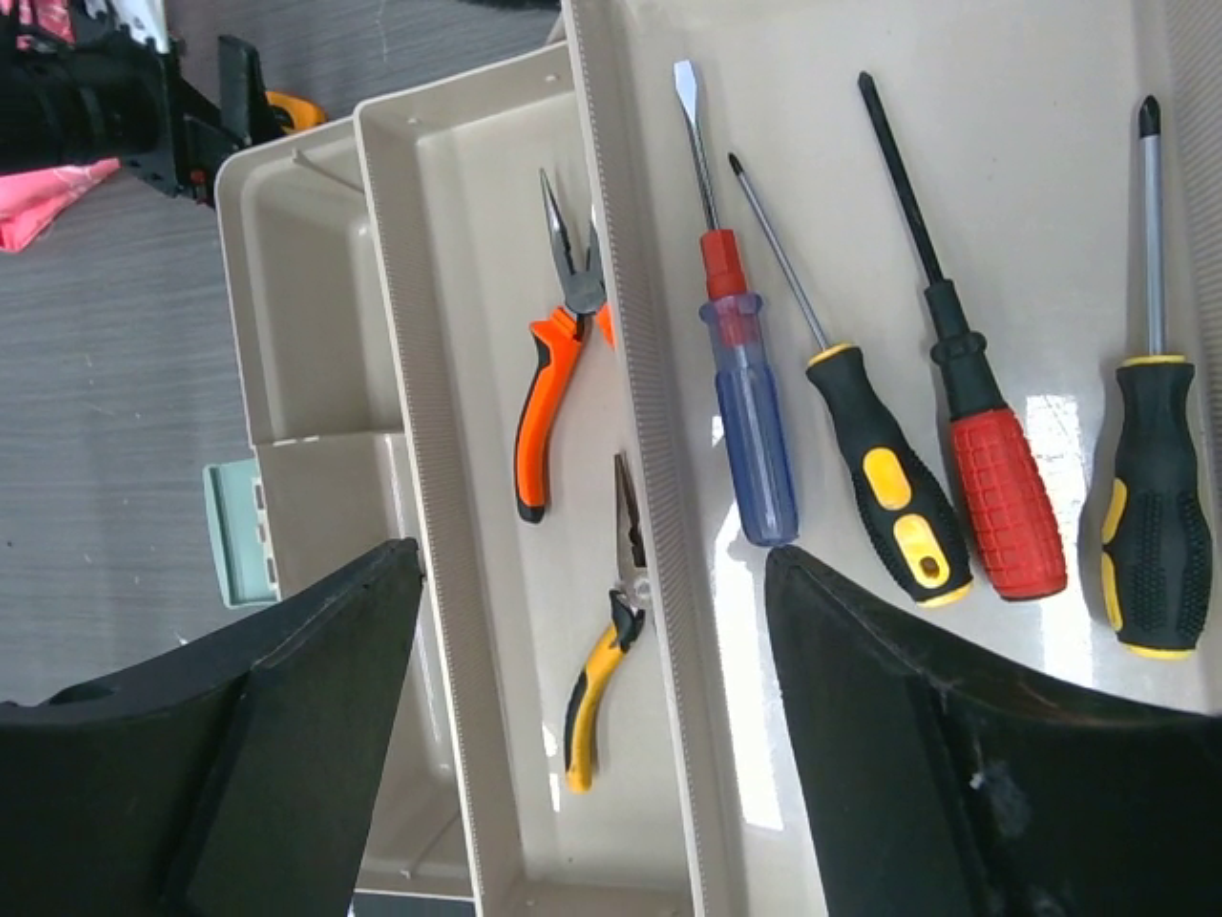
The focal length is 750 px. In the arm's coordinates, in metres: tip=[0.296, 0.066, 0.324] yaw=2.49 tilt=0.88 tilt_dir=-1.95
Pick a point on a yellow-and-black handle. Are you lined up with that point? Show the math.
Yellow-and-black handle: pixel (909, 520)
Spot straight below the gripper: (698, 506)
Offset right in the image ≈ 0.067 m
Offset up in the image ≈ 0.000 m
Image right, in the arm's axes = (cos(yaw), sin(yaw)) = (cos(2.49), sin(2.49)) = (-0.795, 0.606)
Image up, in the arm's axes = (-sin(yaw), cos(yaw)) = (-0.606, -0.795)
Move = offset right × image right + offset up × image up = 0.067 × (-0.795, 0.606) + 0.000 × (-0.606, -0.795) = (-0.053, 0.041) m
New position = tip + move = (0.296, 0.066) + (-0.053, 0.041) = (0.243, 0.107) m
Distance to move = √((-0.053)² + 0.041²) = 0.067 m
Lined up (within 0.02 m)? 0.067 ≥ 0.02, so no
